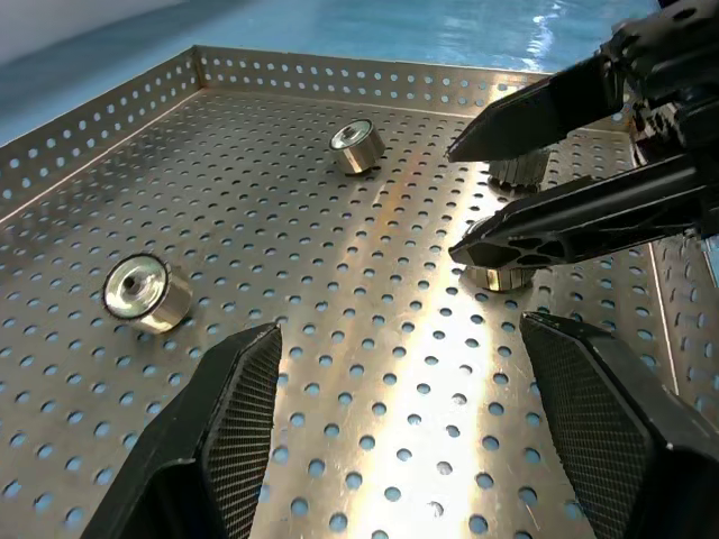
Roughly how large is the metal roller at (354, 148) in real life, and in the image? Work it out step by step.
Actual size ≈ 3.5 cm
Opposite edges: (336, 158), (378, 135)
Apparent size = √((378 - 336)² + (158 - 135)²) = 48 px
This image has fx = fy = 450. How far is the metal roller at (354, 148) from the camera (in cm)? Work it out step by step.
Depth = focal length × actual size / apparent size = 450 × 3.5 / 48 = 32.8 cm
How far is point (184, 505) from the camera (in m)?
0.061
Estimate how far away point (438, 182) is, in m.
0.324
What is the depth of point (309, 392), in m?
0.210
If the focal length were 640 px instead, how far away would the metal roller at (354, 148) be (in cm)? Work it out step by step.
Depth = focal length × actual size / apparent size = 640 × 3.5 / 48 = 46.7 cm
